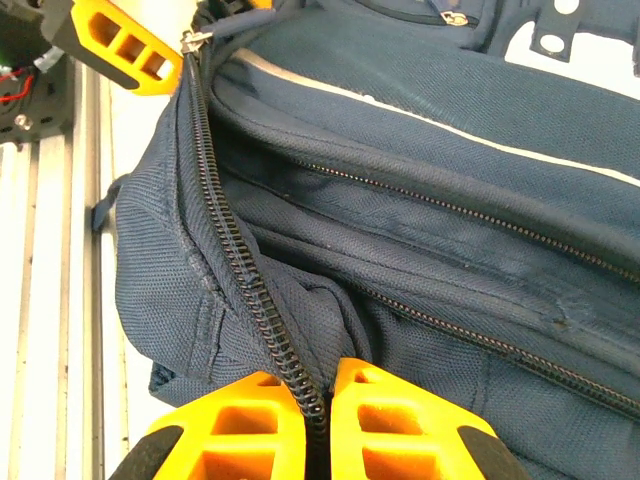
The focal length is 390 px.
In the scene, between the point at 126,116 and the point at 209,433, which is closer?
the point at 209,433

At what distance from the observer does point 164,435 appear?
61mm

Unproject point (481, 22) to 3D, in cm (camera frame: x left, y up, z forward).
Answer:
(-11.8, 15.5, 28.2)

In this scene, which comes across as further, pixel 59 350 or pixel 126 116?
pixel 126 116

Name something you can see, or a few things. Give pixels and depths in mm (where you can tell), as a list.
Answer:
- student bag (329, 250)
- black zipper teeth (235, 270): 74 mm

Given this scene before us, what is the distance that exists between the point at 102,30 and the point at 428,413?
181mm

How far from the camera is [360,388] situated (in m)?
0.075

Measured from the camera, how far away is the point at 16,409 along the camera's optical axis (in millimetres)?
258

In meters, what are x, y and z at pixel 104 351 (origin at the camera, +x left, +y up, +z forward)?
(0.147, -0.078, 0.269)

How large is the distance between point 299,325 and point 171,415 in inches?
1.11

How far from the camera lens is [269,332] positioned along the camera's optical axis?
0.070 metres

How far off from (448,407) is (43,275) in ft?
1.057

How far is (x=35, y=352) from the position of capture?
0.272 meters

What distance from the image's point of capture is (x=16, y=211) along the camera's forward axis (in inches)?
12.50

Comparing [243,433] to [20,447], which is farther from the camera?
[20,447]

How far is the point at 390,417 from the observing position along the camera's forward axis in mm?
72

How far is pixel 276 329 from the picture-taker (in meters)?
0.071

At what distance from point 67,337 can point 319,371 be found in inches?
10.56
